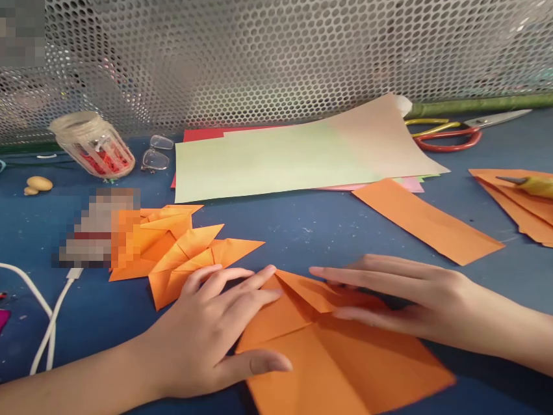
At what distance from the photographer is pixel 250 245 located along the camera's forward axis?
24.2 cm

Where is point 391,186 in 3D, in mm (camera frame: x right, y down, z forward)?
(147, -35, 343)

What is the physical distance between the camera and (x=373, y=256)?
0.699 ft

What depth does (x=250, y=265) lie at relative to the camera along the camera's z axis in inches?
9.06

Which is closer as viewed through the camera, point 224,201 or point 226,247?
point 226,247

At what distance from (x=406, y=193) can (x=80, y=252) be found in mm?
443

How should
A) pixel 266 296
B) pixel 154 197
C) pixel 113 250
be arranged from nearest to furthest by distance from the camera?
pixel 266 296, pixel 113 250, pixel 154 197

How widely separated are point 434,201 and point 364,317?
23.0 cm

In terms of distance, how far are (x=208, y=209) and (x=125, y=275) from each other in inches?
6.02

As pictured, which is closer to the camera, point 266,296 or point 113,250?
point 266,296

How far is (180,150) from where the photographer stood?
36.9cm

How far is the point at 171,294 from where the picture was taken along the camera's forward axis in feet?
0.60

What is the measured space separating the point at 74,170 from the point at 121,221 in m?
0.24

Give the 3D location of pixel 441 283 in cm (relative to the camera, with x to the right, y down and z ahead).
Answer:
(10.5, 6.9, 17.4)

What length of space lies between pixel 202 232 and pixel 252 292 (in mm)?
104

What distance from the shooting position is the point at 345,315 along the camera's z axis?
18.8 cm

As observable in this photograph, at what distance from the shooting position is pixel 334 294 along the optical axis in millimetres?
208

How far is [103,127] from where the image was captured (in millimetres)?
242

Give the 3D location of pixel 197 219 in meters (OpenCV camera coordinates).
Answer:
(-0.107, 0.022, 0.266)

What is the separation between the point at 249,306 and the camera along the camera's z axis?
16.3cm

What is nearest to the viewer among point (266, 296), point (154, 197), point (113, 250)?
point (266, 296)

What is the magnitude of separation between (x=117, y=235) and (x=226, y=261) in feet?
0.47

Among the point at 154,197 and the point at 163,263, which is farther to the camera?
the point at 154,197
